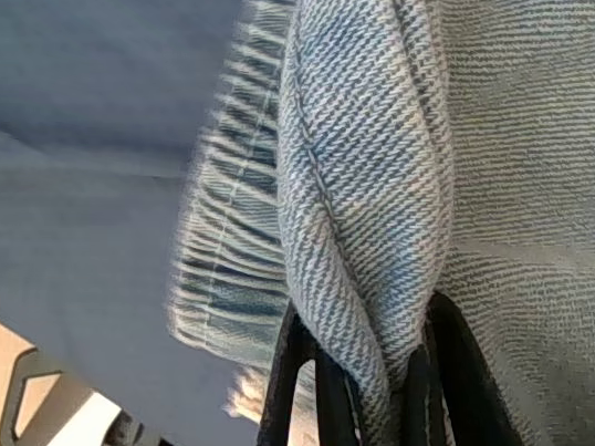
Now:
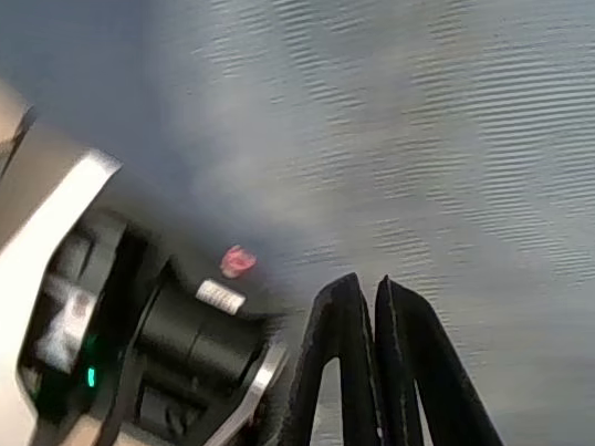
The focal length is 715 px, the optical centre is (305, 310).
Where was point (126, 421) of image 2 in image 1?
out of view
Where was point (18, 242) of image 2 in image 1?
[82, 415]
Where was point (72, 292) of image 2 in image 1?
out of view
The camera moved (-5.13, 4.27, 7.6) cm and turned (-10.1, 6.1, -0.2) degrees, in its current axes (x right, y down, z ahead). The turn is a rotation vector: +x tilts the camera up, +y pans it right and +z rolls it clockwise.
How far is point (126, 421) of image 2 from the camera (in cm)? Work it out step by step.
In image 1: out of view, so can't triangulate
Depth ≈ 78.2 cm
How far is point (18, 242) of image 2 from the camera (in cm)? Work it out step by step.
In image 1: (82, 415)
Lens distortion: small
Without the rotation = (82, 415) rotated by (10.1, -6.1, 0.2) degrees = (-2, 289)
Parallax in y = 289 - 242 = 47 px
Pixels from centre = 289 - 310 = -21 px
Depth = (focal length * move down - pixels from centre * move ahead) / parallax = (715 * 4.27 - (-21) * 7.6) / 47 = (3053.05 - (-159.6)) / 47 = 3212.65 / 47 = 68.4 cm
